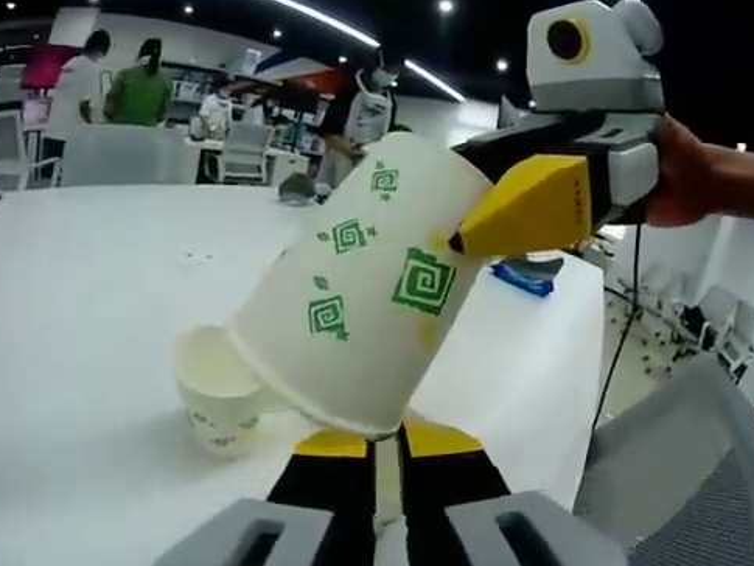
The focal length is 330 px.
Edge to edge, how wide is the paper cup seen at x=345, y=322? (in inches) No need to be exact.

2 inches

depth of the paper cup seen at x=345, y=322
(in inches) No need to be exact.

3 inches

